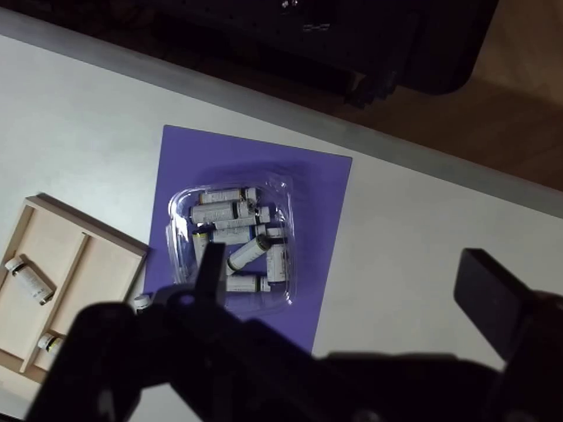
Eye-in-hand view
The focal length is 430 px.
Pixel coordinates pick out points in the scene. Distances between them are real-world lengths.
Euclidean distance the point at (102,392) to the point at (426,105) - 1549 millimeters
Euclidean distance the point at (297,158) to the point at (115,81) - 264 millimeters
Euclidean distance the point at (25,306) to the point at (319,292) - 434 millimeters
